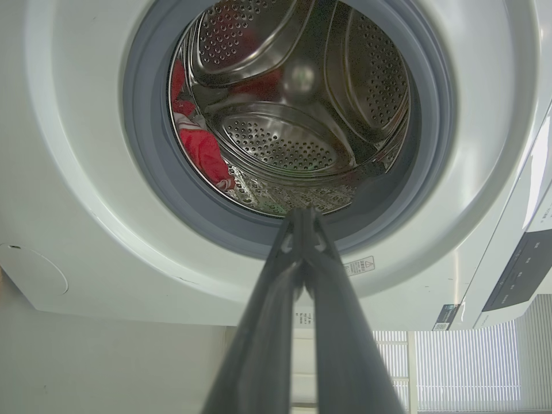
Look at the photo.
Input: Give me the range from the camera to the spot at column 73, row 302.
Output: 49.4 cm
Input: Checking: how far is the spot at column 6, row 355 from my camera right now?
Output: 50.6 cm
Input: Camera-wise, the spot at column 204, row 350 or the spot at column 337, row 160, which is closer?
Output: the spot at column 337, row 160
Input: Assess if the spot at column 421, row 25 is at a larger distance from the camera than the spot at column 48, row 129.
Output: no
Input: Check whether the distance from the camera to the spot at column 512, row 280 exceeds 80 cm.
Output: no
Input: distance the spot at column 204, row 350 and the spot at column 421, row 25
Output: 140.0 cm
